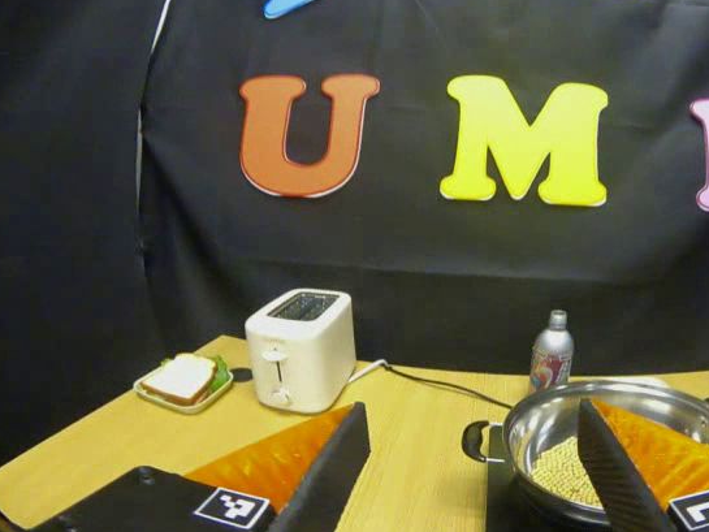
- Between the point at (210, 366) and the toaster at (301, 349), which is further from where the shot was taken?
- The point at (210, 366).
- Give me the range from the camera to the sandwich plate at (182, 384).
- About 60.4 cm.
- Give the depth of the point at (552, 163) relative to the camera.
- About 74.3 cm.
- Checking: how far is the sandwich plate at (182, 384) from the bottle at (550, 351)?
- About 56.4 cm.
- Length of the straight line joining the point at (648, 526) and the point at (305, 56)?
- About 96.5 cm.
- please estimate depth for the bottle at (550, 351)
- About 52.6 cm.
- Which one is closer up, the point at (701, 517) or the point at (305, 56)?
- The point at (701, 517).
